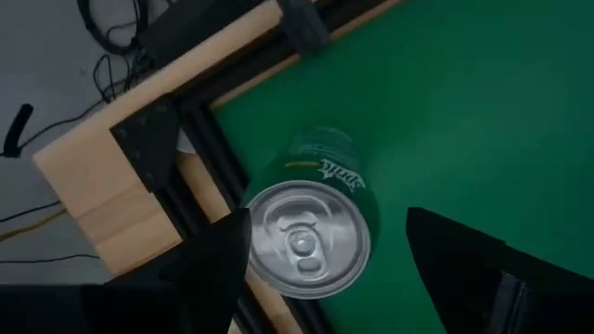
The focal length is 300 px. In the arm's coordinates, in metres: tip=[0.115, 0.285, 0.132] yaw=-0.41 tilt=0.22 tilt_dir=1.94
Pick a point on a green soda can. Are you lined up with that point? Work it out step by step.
Green soda can: at (310, 199)
Spot straight below the gripper: (327, 217)
Offset right in the image ≈ -0.007 m
Offset up in the image ≈ 0.007 m
Image right, in the arm's axes = (cos(yaw), sin(yaw)) = (cos(-0.41), sin(-0.41)) = (0.917, -0.399)
Image up, in the arm's axes = (-sin(yaw), cos(yaw)) = (0.399, 0.917)
Move = offset right * image right + offset up * image up = -0.007 * (0.917, -0.399) + 0.007 * (0.399, 0.917) = (-0.004, 0.009) m
New position = tip + move = (0.115, 0.285) + (-0.004, 0.009) = (0.111, 0.294) m
Length of the move = sqrt((-0.004)^2 + 0.009^2) = 0.010 m
Lined up (within 0.02 m)? 0.010 < 0.02, so yes
